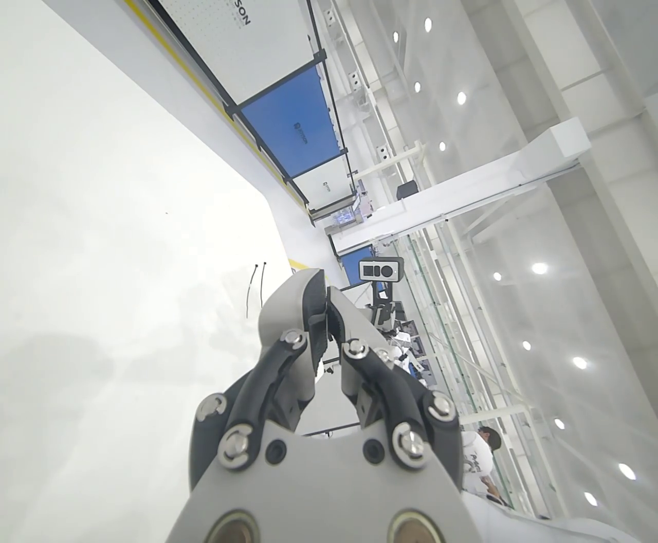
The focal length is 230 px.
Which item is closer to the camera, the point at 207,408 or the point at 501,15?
the point at 207,408

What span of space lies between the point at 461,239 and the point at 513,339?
1984mm

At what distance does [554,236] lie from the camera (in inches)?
114.72

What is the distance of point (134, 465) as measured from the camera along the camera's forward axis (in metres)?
0.194

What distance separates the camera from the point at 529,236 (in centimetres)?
324.4

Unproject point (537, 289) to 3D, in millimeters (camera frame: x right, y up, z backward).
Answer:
(3171, -202, -3351)

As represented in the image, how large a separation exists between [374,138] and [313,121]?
9.558 ft

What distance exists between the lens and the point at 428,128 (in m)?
4.234

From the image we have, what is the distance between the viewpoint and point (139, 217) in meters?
0.273

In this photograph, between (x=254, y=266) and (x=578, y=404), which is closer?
(x=254, y=266)

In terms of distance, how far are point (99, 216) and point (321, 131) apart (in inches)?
95.46

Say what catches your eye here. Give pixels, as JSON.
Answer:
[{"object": "thin black zip tie", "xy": [325, 319]}]

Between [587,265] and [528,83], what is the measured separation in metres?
2.241

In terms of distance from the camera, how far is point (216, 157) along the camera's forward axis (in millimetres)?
497

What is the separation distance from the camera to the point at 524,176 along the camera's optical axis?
2655mm

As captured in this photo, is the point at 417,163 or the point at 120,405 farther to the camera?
the point at 417,163

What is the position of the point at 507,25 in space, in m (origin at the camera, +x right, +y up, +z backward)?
(2.196, 2.945, -2.699)

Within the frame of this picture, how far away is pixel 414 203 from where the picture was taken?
3.294m
